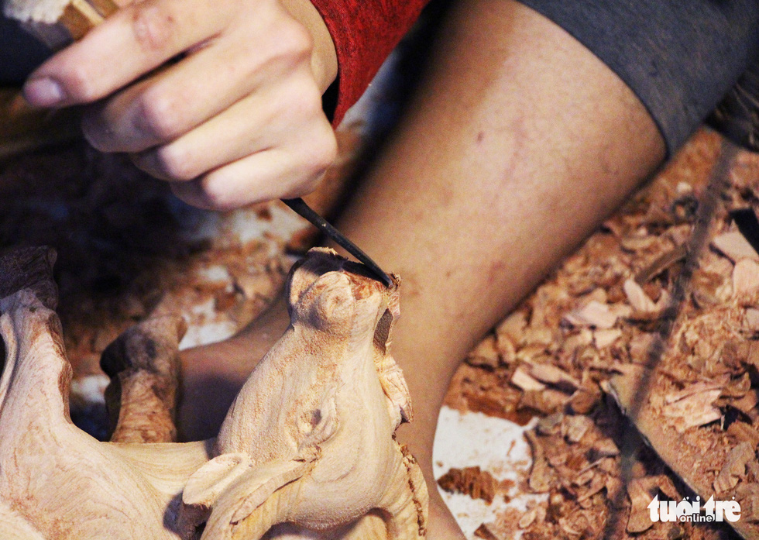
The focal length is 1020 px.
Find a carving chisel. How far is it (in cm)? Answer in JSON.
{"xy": [338, 238], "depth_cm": 39.1}
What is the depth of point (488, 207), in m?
0.524
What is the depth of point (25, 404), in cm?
35.3
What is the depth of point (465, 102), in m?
0.533
